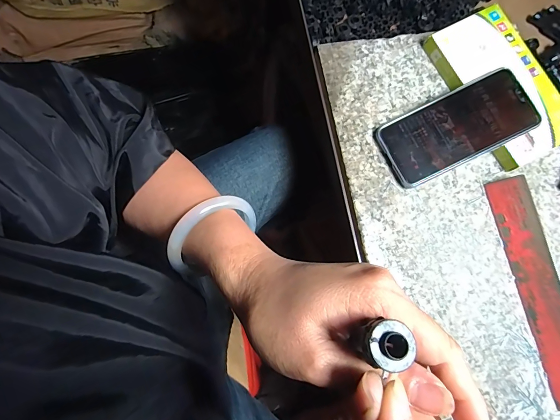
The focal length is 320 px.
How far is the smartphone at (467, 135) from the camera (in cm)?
33.9
